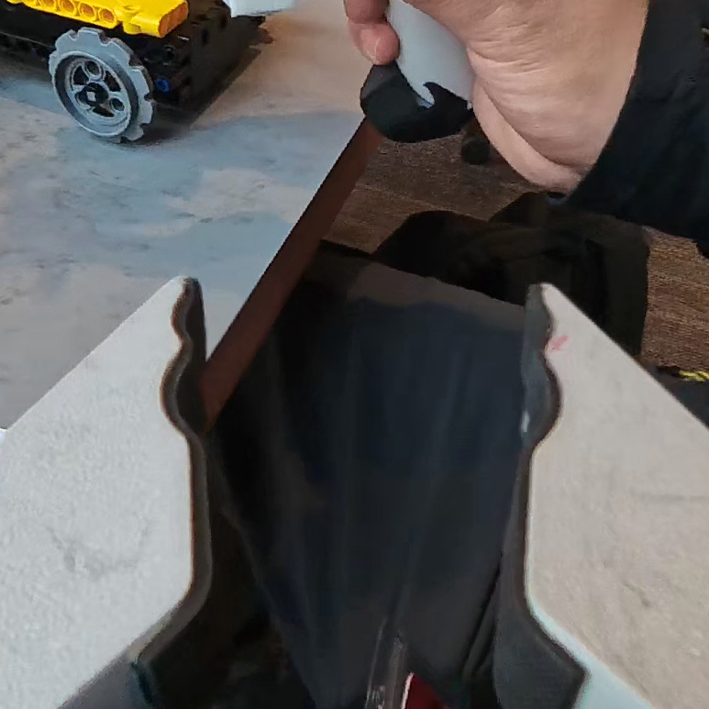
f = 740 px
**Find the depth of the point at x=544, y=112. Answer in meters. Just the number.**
0.233

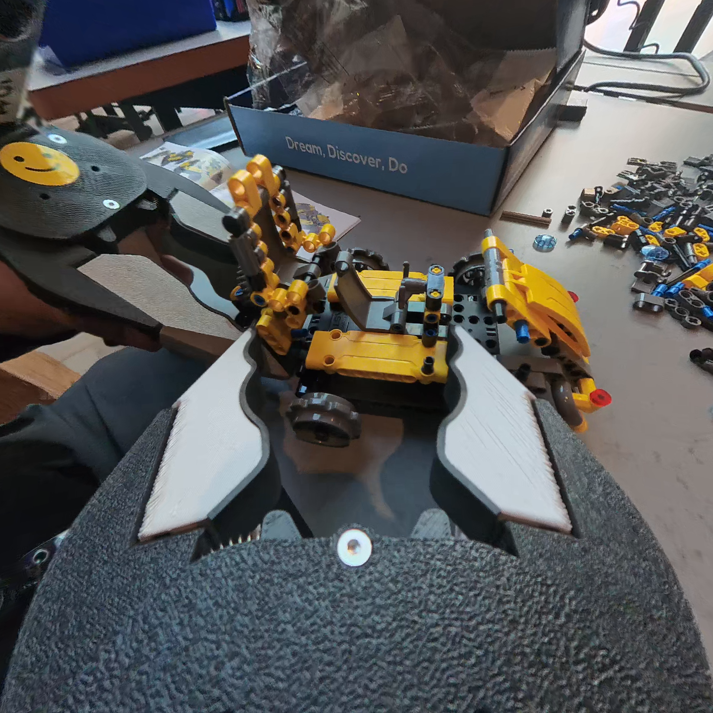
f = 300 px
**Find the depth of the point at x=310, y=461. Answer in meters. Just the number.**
0.163

